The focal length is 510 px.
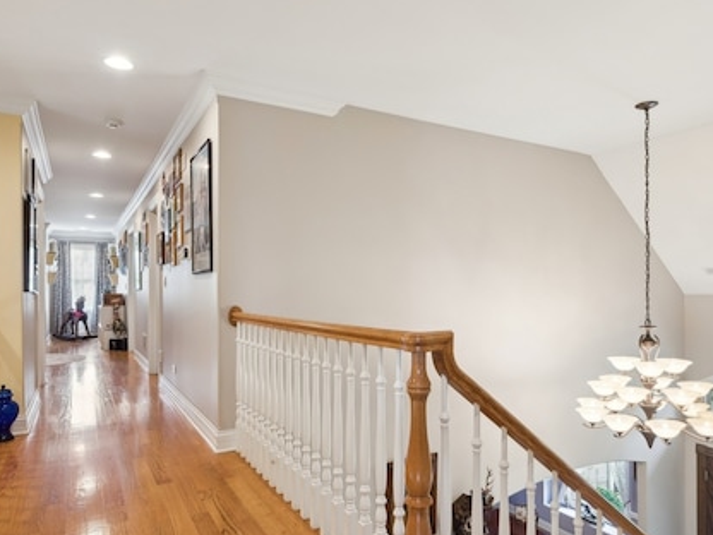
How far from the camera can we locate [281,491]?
2.59m

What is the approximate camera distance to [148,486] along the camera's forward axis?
279 cm

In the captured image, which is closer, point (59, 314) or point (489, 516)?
point (489, 516)

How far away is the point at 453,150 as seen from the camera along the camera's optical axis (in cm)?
441

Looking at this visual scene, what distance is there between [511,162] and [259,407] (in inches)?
128

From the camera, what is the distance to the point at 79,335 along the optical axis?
12.1m

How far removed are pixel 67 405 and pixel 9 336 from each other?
1.26 meters

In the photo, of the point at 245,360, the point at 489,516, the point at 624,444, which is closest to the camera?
the point at 245,360

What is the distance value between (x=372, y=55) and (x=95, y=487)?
2883 millimetres

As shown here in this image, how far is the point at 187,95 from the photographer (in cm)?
369

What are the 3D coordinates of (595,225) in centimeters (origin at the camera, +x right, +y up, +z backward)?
(255, 45, -528)

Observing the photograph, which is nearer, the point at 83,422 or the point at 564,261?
the point at 83,422

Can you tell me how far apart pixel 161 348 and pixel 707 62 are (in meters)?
5.89

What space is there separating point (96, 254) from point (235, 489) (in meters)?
11.4

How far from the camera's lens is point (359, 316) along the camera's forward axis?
393 cm

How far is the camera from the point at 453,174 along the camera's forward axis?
14.5 feet

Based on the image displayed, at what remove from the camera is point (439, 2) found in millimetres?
2463

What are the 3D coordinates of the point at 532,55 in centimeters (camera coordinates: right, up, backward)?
(106, 127, -302)

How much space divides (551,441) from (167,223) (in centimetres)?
442

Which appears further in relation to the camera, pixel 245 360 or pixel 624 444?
pixel 624 444

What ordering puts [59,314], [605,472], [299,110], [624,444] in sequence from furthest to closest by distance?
[59,314] → [605,472] → [624,444] → [299,110]

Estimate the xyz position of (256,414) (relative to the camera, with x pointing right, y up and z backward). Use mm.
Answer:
(-576, -854, -2984)

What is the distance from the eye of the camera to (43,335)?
20.2 feet
